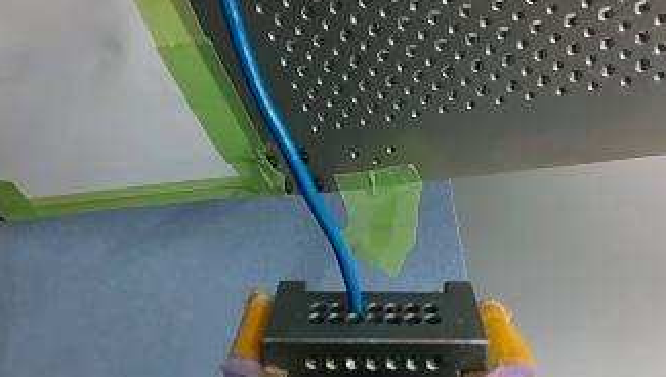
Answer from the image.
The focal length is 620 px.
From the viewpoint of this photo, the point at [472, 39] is 41 centimeters away.
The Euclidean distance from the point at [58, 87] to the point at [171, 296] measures 29 centimeters.
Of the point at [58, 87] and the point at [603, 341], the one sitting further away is the point at [603, 341].
